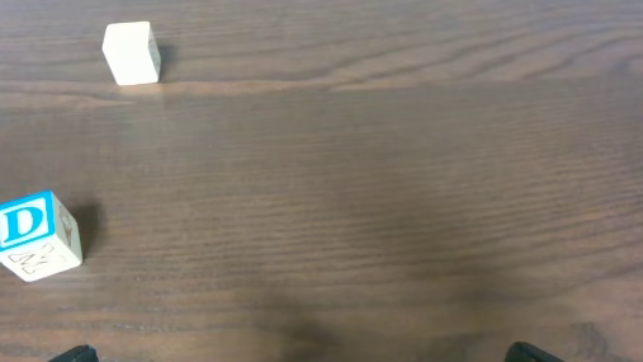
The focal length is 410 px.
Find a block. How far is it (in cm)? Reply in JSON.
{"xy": [36, 247], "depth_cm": 19.4}
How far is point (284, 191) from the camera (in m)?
0.243
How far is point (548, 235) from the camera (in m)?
0.226
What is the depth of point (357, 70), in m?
0.304
